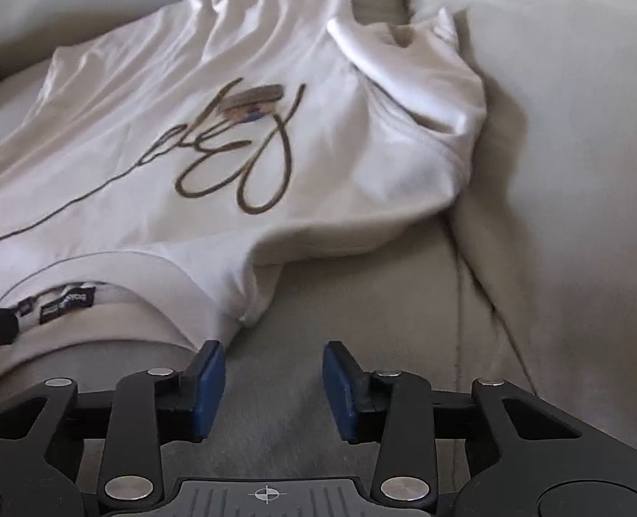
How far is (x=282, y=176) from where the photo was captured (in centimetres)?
26.8

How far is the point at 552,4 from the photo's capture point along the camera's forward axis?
235mm

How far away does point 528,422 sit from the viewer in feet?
0.259

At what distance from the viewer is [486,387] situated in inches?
3.52

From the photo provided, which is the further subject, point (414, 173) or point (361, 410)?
point (414, 173)

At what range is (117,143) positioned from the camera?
0.353 meters

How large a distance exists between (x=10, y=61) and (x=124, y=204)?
2.163 feet

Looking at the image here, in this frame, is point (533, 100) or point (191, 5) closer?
point (533, 100)

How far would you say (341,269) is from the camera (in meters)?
0.224

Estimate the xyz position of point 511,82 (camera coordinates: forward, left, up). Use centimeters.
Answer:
(23.7, -11.1, 9.8)

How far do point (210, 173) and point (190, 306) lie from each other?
0.406ft

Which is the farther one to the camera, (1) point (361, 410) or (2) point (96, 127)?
(2) point (96, 127)

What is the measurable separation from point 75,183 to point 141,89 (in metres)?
0.133

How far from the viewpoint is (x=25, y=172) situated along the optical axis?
37.3cm

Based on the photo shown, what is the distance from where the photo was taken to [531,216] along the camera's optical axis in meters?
0.198

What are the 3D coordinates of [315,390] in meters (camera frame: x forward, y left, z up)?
(0.189, 0.001, -0.054)

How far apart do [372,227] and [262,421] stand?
99 mm

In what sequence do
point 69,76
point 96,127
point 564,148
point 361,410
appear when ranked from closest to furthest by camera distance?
point 361,410
point 564,148
point 96,127
point 69,76

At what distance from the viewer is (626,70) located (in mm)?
188

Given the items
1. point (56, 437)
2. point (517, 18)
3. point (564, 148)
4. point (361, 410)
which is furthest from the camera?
point (517, 18)

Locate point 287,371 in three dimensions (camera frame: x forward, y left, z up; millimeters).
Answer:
(197, 13, -48)

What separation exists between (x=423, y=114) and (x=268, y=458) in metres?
0.202

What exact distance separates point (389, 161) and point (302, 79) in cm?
13.1
